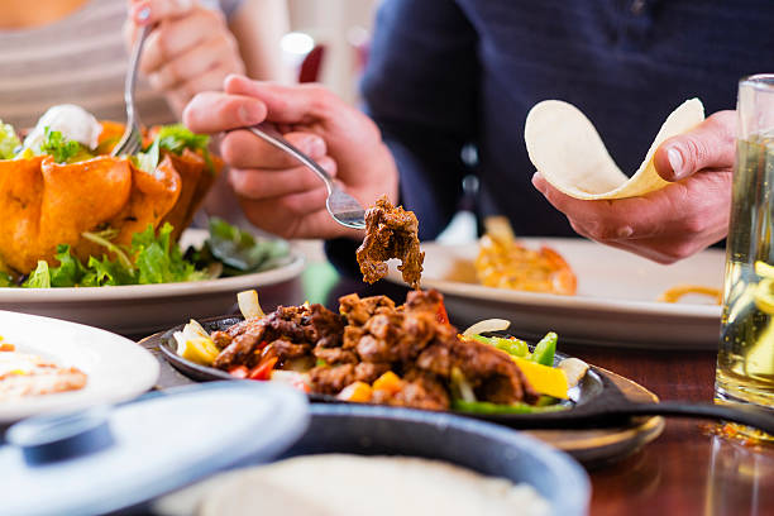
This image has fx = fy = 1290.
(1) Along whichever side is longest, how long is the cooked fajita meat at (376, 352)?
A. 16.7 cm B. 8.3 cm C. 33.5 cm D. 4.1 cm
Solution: A
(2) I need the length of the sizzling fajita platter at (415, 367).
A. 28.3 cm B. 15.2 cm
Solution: A
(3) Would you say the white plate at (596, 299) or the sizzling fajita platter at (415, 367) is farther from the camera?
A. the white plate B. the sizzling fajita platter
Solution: A
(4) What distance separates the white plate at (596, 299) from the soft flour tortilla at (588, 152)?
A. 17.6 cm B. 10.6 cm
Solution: B
